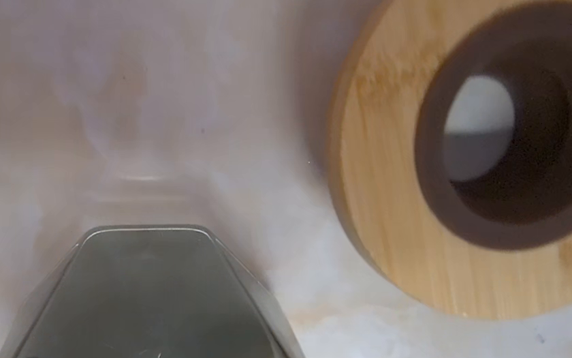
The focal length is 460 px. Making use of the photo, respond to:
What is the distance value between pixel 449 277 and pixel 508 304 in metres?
0.020

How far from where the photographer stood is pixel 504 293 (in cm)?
15.4

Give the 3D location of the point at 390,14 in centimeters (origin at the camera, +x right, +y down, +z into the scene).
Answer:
(2.4, -3.8, 13.5)

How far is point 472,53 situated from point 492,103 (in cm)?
3.9

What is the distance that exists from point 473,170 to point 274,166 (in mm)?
65

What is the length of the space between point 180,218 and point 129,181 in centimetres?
2.1

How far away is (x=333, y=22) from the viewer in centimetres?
15.8

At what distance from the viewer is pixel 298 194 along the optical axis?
0.162 meters

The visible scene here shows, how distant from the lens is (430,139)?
0.142 meters

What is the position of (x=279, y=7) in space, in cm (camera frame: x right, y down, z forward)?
(-0.4, -4.8, 15.3)

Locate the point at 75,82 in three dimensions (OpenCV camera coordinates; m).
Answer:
(-0.066, -0.029, 0.138)

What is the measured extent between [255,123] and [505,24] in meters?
0.067

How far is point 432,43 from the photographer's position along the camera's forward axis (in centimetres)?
13.9

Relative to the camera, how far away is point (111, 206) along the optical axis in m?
0.145

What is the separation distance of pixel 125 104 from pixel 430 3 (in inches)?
3.40

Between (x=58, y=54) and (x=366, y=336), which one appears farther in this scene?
(x=366, y=336)

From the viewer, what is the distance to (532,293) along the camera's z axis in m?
0.157

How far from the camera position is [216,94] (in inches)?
5.92

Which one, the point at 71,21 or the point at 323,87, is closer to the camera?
the point at 71,21

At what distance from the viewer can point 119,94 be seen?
14.2 cm
